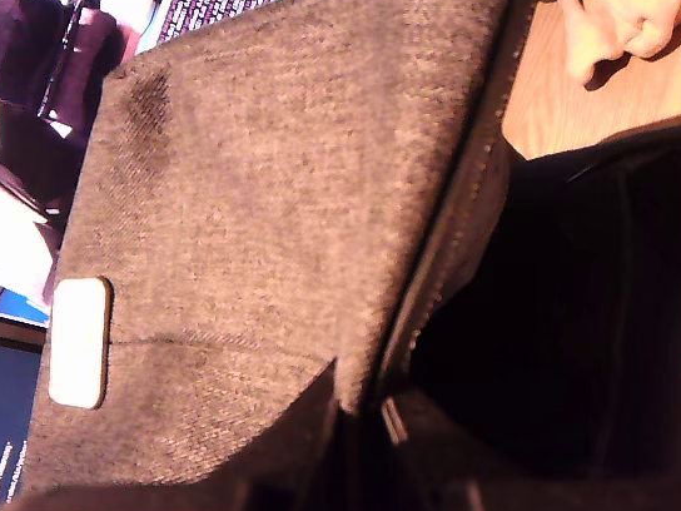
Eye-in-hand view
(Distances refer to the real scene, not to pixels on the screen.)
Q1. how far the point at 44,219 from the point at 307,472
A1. Straight line: 487 mm.

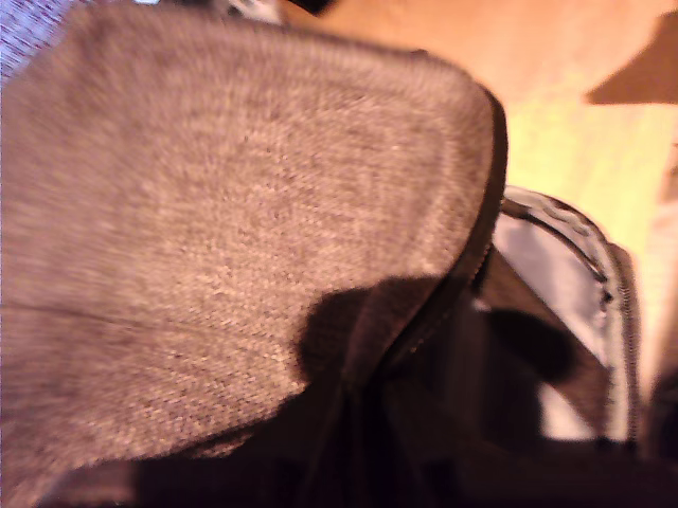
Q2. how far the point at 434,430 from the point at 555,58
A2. Straight line: 424 mm.

